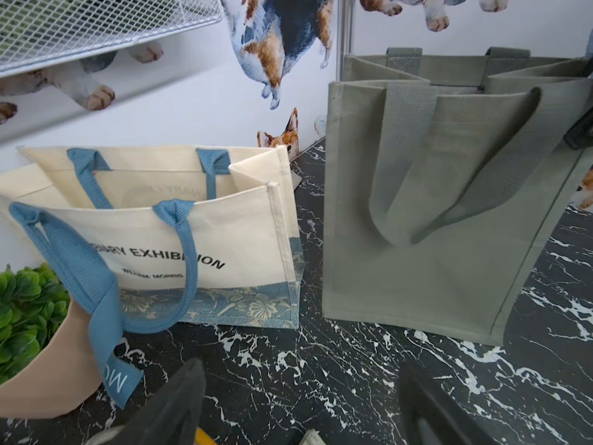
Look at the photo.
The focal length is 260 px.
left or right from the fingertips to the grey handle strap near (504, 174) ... right
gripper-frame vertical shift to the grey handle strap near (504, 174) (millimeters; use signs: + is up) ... 22
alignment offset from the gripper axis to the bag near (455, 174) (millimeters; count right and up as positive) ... 146, 18
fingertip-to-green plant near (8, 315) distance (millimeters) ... 340
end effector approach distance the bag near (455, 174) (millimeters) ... 178
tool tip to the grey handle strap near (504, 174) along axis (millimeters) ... 165
